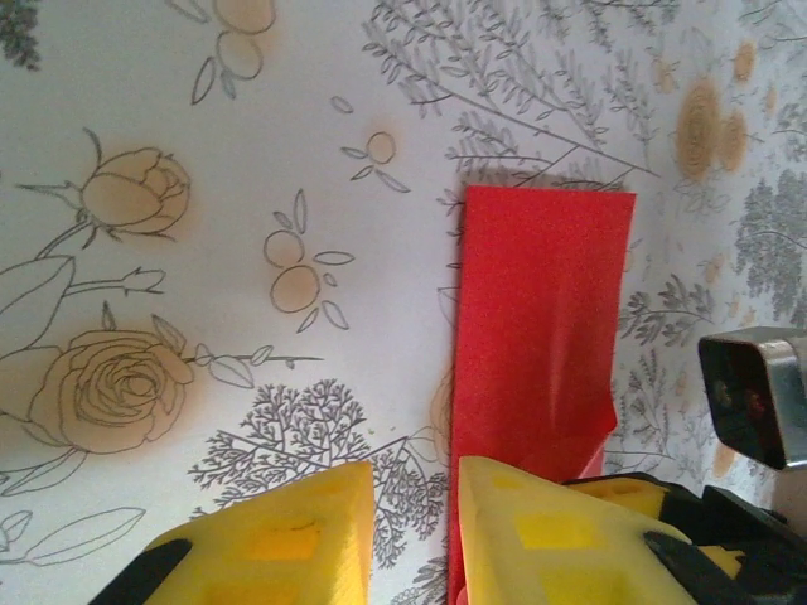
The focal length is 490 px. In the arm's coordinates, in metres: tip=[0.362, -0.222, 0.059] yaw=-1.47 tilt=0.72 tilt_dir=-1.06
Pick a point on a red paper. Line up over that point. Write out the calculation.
Red paper: pixel (545, 248)
Spot straight below the gripper: (310, 413)
Offset right in the picture ≈ 0.091 m
Offset up in the picture ≈ 0.038 m
Picture right, in the arm's axes = (cos(yaw), sin(yaw)) = (cos(-1.47), sin(-1.47)) = (0.101, -0.995)
Picture up, in the arm's axes = (-sin(yaw), cos(yaw)) = (0.995, 0.101)
Move = offset right · picture right + offset up · picture up = 0.091 · (0.101, -0.995) + 0.038 · (0.995, 0.101) = (0.047, -0.087) m
Target = tip + move = (0.362, -0.222) + (0.047, -0.087) = (0.409, -0.309) m
Distance to move = √(0.047² + (-0.087)²) = 0.099 m
Lined up already (within 0.02 m)? 0.099 ≥ 0.02, so no
